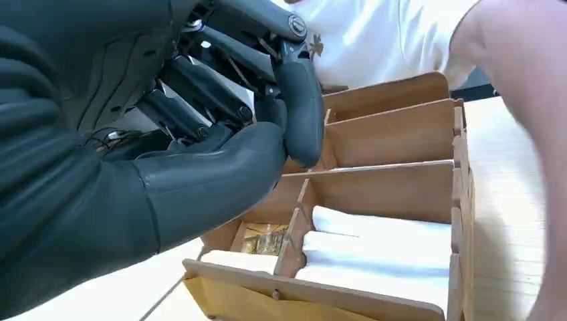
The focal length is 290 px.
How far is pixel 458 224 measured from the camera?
0.14m

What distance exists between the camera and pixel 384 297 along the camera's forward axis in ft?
0.46

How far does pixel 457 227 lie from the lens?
144mm

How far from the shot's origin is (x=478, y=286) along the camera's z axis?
205 millimetres

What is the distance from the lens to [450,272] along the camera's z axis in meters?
0.13

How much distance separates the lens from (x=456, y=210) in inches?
5.86

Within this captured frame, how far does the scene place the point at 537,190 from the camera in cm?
26.6

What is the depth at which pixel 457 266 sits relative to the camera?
0.13 meters
